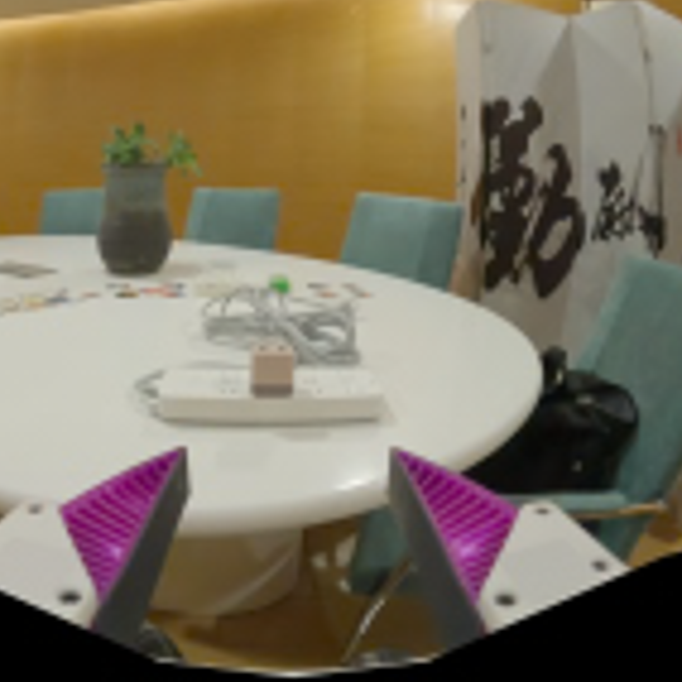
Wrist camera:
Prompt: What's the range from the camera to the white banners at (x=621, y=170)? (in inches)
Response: about 45 in

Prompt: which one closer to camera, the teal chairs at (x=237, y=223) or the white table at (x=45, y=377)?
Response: the white table

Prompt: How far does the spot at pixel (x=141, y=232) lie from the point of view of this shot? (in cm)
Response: about 91 cm

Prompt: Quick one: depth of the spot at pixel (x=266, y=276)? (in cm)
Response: about 105 cm

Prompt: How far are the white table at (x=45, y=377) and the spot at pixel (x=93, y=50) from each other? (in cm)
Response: about 366 cm

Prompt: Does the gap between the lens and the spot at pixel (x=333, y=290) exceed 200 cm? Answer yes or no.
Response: no

